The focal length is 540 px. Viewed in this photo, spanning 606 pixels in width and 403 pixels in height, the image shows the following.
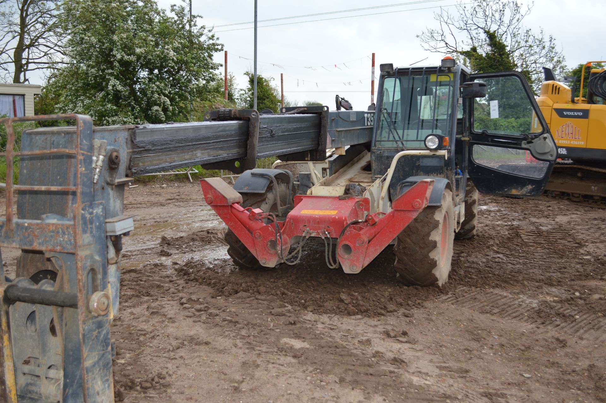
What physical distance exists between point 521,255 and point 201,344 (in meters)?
5.40

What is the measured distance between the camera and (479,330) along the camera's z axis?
4984 millimetres

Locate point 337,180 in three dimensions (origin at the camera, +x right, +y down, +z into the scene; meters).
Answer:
(0.44, -0.27, 6.94)

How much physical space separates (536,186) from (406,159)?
2184mm

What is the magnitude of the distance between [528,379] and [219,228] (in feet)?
21.8

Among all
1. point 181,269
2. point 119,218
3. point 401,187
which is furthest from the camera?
point 181,269

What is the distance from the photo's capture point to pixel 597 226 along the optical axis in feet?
33.9

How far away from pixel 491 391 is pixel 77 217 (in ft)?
9.83

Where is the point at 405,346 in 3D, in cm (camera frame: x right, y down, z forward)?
(86, 122, 456)

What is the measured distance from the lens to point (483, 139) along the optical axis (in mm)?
7523

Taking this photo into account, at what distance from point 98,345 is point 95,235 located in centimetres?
53

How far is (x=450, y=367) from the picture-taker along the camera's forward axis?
13.8ft

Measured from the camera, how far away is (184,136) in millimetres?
3549

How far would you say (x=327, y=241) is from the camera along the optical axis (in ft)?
20.9

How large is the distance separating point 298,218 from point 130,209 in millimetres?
7563

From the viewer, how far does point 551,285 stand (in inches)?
258

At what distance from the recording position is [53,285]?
2.75 m

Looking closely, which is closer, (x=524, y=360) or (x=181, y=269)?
(x=524, y=360)

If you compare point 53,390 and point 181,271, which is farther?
point 181,271

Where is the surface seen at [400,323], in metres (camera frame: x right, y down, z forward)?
(0.90, 1.14, 5.07)

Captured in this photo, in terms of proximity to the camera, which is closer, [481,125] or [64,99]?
[481,125]

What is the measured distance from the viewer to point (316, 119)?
18.2 ft

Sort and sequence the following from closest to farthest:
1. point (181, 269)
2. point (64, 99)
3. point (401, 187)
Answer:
point (401, 187), point (181, 269), point (64, 99)
